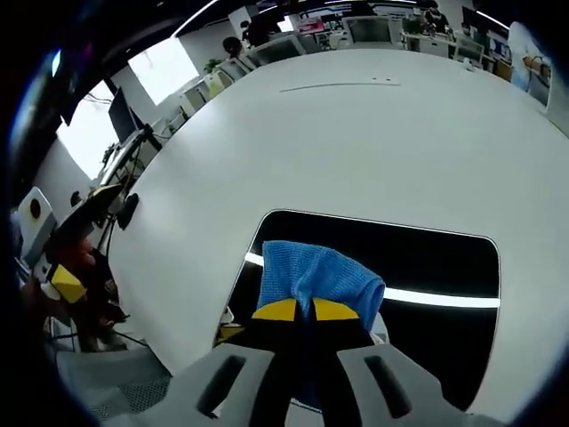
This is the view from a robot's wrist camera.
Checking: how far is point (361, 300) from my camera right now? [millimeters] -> Point (361, 300) appears at a camera distance of 103 millimeters.
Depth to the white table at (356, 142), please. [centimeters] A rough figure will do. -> The white table at (356, 142) sits 21 centimeters from the camera.
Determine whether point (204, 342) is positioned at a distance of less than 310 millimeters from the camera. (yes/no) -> Yes.
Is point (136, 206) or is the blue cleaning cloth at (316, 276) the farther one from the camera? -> Out of point (136, 206) and the blue cleaning cloth at (316, 276), the one further from the camera is point (136, 206).
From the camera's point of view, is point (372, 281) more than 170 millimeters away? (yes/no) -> No.
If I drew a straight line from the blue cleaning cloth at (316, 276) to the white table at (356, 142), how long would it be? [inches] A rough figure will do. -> The segment joining the blue cleaning cloth at (316, 276) and the white table at (356, 142) has a length of 7 inches.
